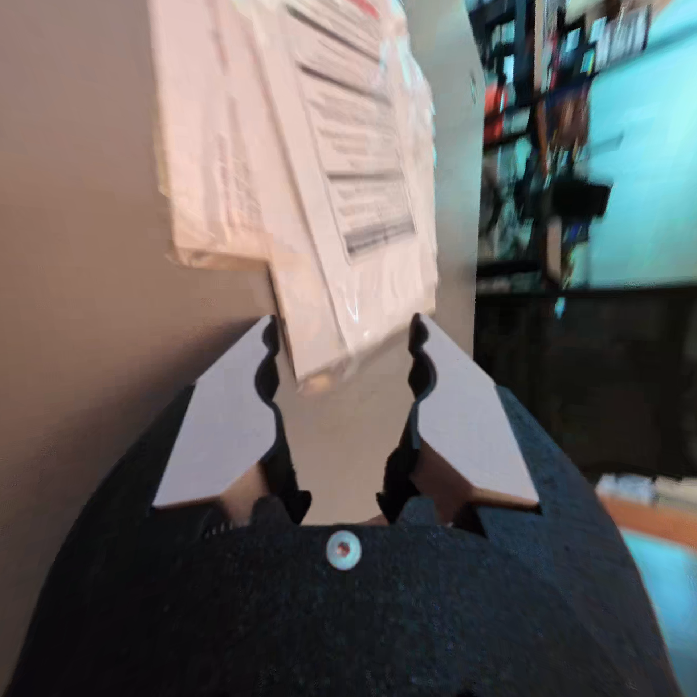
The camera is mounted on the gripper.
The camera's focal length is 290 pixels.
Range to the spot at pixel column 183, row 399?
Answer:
I'd estimate 86 millimetres.
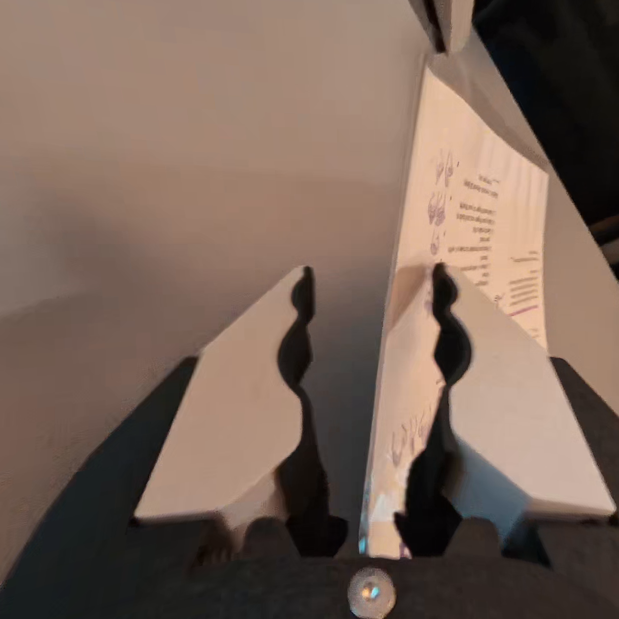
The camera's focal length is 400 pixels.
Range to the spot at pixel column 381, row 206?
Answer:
I'd estimate 267 millimetres.
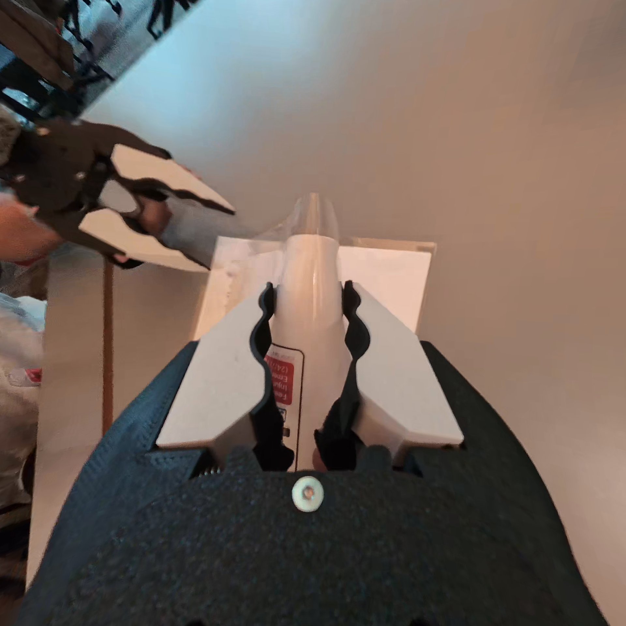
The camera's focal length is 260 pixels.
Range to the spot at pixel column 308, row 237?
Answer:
I'd estimate 136 millimetres.
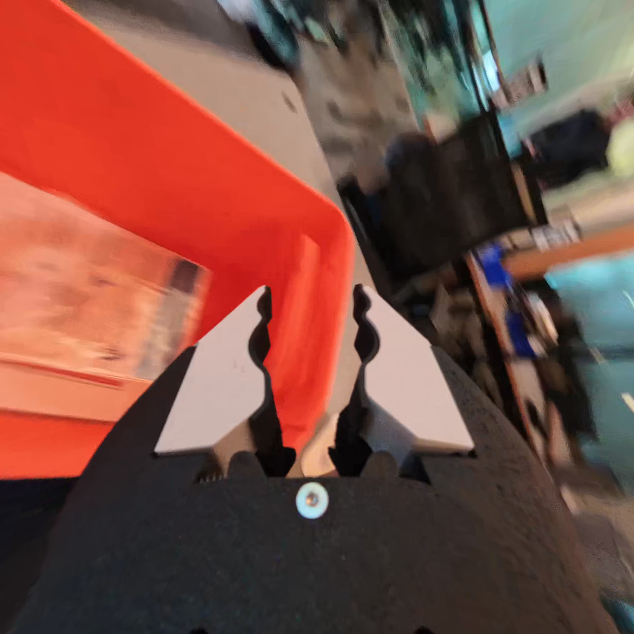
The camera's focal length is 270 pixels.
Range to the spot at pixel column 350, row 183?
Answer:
I'd estimate 918 millimetres.
